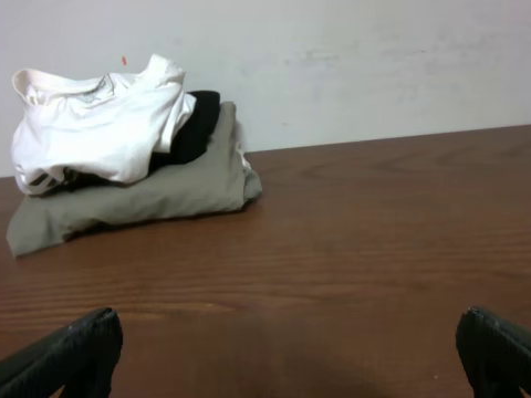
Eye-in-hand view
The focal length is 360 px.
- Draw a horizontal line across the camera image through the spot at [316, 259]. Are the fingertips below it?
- Yes.
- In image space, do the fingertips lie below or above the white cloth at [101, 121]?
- The fingertips appear below the white cloth at [101, 121] in the image.
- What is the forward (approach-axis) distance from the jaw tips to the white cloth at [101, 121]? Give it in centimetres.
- 32.0 centimetres along the approach axis.
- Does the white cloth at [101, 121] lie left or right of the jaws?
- The white cloth at [101, 121]? left.
